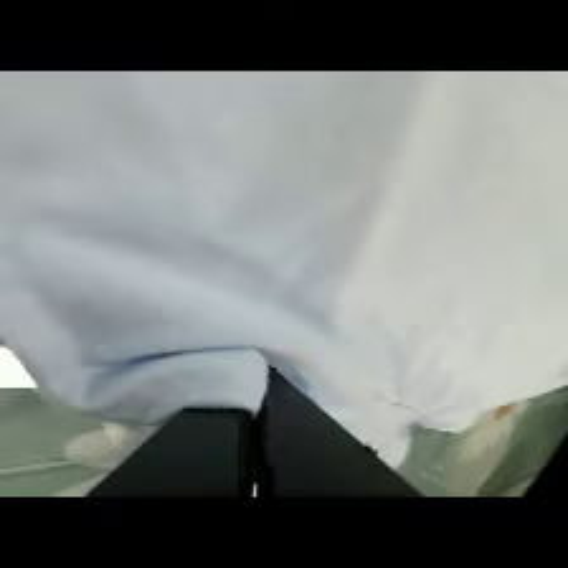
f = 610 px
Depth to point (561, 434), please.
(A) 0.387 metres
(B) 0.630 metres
B
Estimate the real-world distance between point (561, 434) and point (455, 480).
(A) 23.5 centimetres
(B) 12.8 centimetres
A
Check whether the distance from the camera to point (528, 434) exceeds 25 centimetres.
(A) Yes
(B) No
A
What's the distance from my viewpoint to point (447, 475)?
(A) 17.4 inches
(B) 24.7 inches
A
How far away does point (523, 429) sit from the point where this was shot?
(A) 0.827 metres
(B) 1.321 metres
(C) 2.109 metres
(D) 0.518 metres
D
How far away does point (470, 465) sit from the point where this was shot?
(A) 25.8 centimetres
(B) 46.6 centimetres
B
